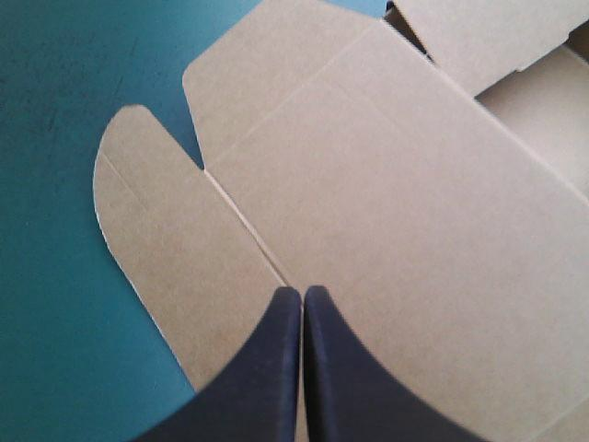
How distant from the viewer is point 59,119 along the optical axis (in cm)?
43.1

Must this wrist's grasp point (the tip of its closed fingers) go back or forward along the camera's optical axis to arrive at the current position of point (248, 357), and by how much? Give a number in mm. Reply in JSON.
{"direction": "back", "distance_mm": 38}

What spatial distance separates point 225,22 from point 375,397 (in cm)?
47.7

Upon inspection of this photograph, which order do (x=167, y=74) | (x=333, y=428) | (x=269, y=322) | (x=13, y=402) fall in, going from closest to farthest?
(x=333, y=428), (x=269, y=322), (x=13, y=402), (x=167, y=74)

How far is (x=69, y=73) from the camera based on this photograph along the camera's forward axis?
0.455 meters

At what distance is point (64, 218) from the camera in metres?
0.386

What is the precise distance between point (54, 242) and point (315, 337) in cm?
34.8

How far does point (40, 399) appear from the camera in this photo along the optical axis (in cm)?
32.6

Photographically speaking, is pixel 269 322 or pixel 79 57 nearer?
pixel 269 322

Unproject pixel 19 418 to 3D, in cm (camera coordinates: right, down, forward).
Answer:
(-19.2, 15.4, 32.2)

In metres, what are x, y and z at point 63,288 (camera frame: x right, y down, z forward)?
(-0.180, 0.070, 0.360)

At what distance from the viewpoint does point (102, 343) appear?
0.342 m

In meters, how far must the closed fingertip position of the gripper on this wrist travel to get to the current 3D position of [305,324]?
0.020

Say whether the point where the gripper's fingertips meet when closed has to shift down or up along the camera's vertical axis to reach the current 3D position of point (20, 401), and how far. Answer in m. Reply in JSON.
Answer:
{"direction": "down", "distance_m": 0.112}

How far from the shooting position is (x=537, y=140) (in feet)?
1.347

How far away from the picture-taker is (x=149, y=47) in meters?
0.471

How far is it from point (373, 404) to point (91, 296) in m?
0.338

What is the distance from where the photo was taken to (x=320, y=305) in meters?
0.107

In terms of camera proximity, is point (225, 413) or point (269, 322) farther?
point (269, 322)

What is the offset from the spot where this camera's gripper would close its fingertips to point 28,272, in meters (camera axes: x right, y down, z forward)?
(-0.213, 0.026, 0.244)

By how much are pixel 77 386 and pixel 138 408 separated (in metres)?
0.048

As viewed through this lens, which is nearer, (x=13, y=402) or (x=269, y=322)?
(x=269, y=322)

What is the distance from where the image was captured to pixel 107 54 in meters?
0.467

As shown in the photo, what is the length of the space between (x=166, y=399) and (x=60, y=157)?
23.3 centimetres

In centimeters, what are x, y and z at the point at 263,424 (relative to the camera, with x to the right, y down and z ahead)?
(-0.4, 3.1, 6.3)

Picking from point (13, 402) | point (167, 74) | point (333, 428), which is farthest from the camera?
point (167, 74)

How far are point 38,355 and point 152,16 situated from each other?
348mm
